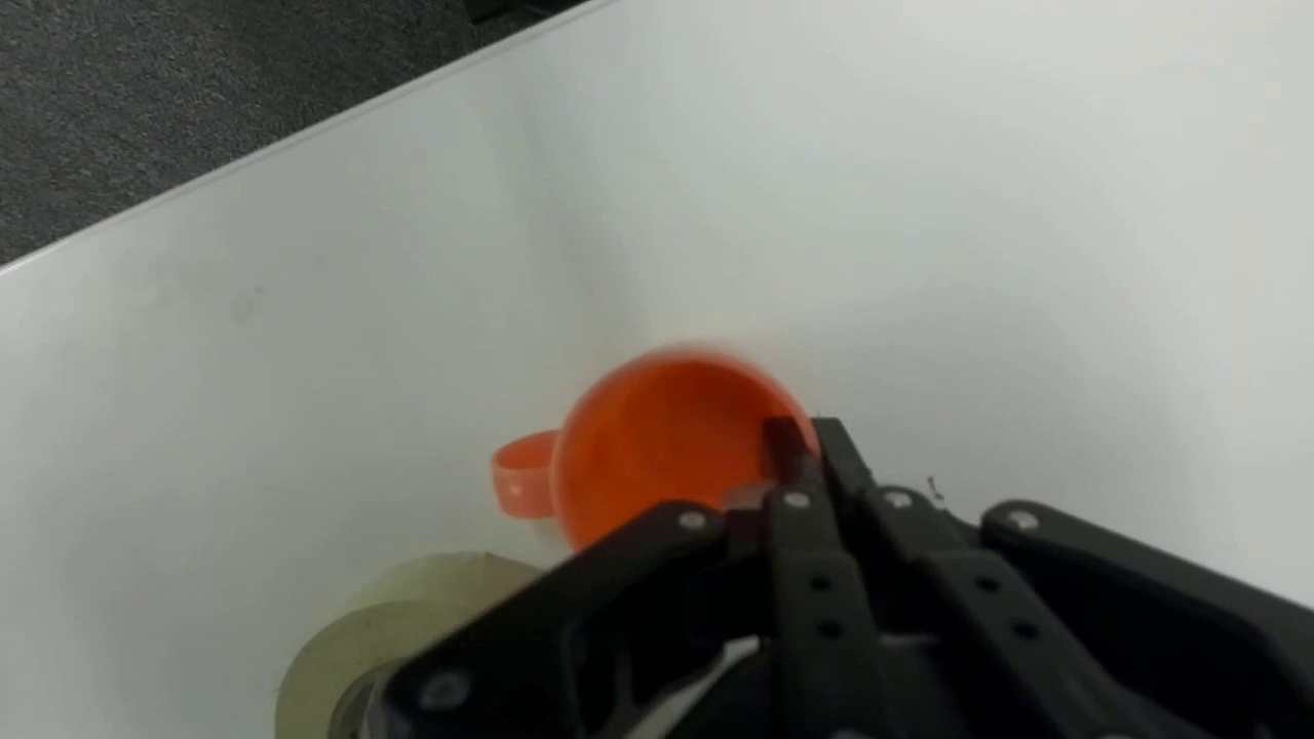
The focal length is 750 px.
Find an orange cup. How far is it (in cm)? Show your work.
Location: (657, 440)
Opposite edges: (495, 485), (795, 401)
Apparent span = √((795 - 495)² + (485 - 401)²) = 312 px
True span ≈ 7.8 cm
Depth = focal length · true span / apparent span = 750 · 7.8 / 312 = 18.8 cm
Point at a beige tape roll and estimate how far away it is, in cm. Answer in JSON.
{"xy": [359, 636], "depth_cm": 20.3}
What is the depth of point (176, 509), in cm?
23.6
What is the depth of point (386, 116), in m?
0.19
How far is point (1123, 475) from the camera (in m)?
0.18
